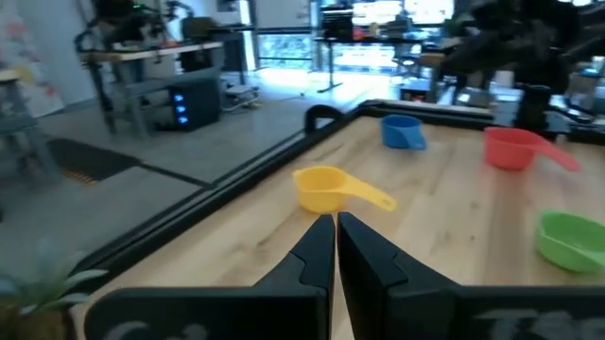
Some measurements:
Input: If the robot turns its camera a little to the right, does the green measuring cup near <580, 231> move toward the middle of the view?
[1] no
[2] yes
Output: 2
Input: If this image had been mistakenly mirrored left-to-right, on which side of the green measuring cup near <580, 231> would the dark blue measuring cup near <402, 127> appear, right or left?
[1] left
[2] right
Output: 2
